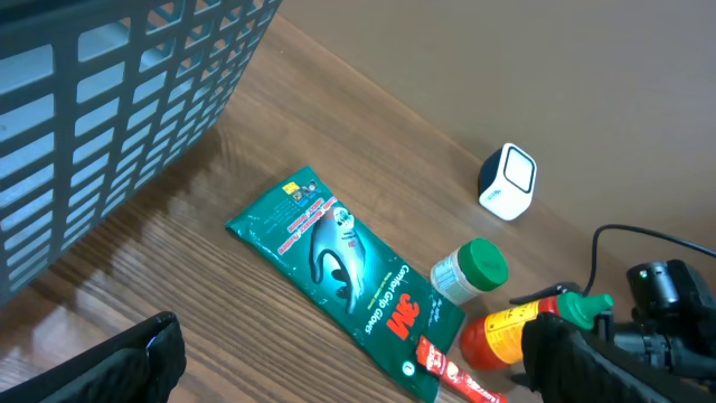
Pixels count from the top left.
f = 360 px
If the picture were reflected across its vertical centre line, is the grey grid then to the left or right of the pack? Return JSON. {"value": "right"}
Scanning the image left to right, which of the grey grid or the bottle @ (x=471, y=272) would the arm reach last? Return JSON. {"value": "the bottle"}
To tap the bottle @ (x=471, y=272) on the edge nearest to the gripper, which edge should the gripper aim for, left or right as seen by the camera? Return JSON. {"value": "left"}
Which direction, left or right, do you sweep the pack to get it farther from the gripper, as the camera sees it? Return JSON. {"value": "left"}
